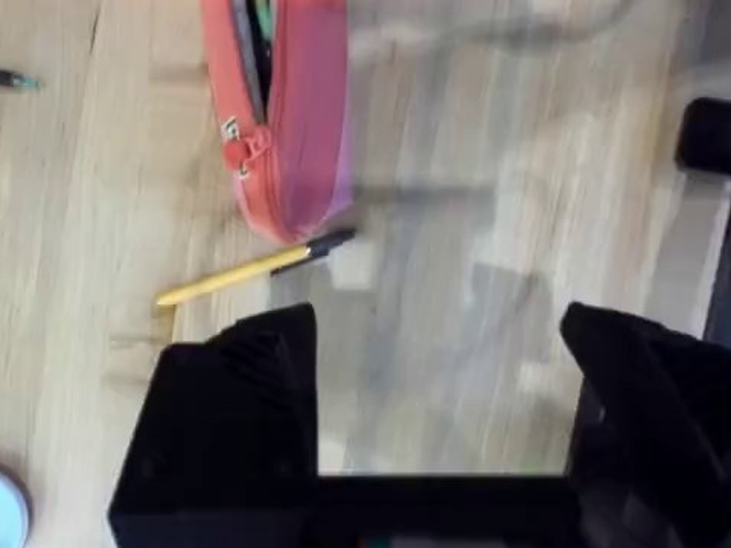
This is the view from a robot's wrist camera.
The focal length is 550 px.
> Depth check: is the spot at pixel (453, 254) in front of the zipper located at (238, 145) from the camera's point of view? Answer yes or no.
No.
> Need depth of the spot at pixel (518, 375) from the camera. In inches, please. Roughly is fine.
The spot at pixel (518, 375) sits about 15 inches away.
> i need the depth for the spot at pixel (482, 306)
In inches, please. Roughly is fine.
I'd estimate 15 inches.
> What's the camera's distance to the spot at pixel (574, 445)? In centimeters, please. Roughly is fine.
The depth is 39 centimeters.
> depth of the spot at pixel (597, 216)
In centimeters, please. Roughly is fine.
Estimated at 39 centimeters.
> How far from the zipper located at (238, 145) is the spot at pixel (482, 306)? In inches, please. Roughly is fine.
I get 8 inches.
